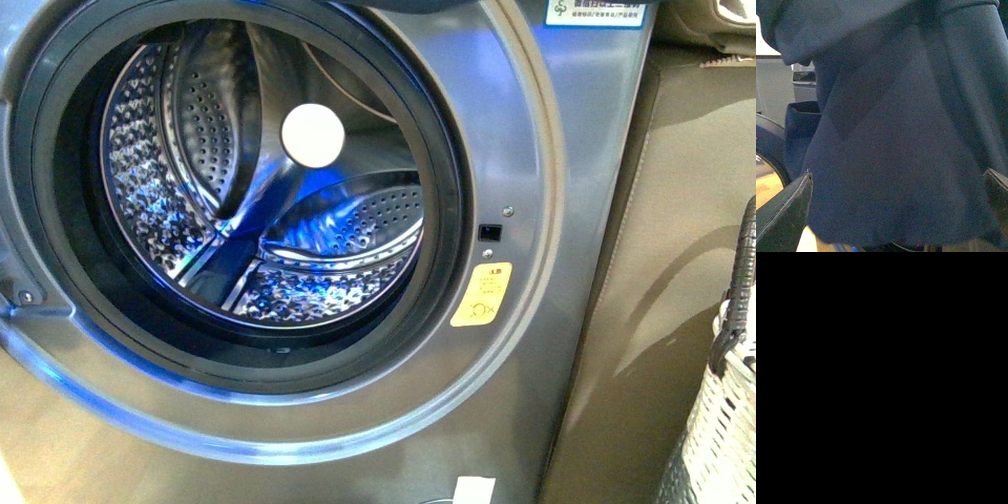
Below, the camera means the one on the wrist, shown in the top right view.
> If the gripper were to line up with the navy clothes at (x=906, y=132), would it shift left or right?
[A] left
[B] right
B
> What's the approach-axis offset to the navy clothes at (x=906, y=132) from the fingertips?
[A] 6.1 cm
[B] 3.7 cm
A
